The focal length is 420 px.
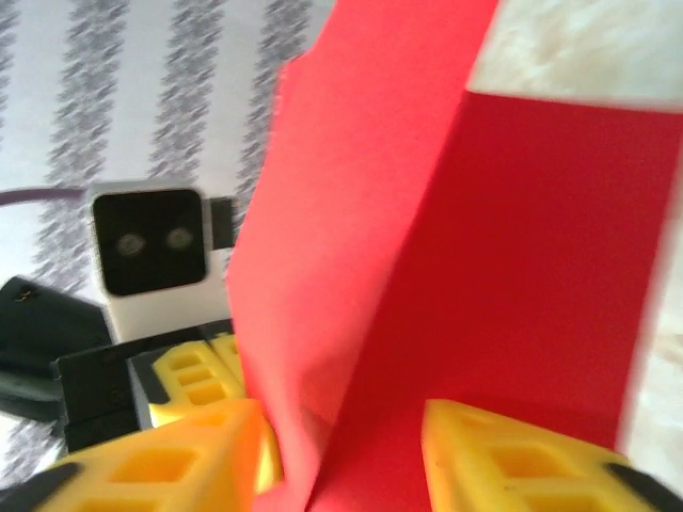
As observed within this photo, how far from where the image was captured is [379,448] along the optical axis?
0.09 m

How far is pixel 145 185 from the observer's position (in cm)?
15.0

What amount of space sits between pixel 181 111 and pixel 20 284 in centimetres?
56.1

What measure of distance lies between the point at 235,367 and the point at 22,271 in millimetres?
686

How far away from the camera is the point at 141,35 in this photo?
26.40 inches

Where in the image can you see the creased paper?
(448, 213)

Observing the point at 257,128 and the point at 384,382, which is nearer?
the point at 384,382

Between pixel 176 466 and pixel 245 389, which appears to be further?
pixel 245 389

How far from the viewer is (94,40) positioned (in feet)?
2.15

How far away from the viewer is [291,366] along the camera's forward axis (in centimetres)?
9.7

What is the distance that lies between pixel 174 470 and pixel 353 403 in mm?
36

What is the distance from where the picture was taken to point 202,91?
0.70 meters

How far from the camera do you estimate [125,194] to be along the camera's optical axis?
0.14 meters

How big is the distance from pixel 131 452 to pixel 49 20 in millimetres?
813

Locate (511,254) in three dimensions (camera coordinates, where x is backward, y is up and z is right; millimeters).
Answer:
(-86, 1, 35)

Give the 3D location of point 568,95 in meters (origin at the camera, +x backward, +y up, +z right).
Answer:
(-0.325, 0.129, 0.177)

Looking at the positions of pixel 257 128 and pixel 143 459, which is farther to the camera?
pixel 257 128

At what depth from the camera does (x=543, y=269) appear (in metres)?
0.09
